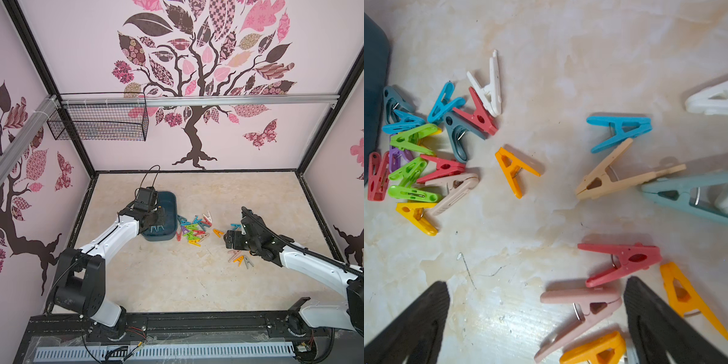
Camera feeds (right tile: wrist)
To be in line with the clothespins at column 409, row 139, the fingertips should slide 14 centimetres left.
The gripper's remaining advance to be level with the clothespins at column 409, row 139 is 15 centimetres.
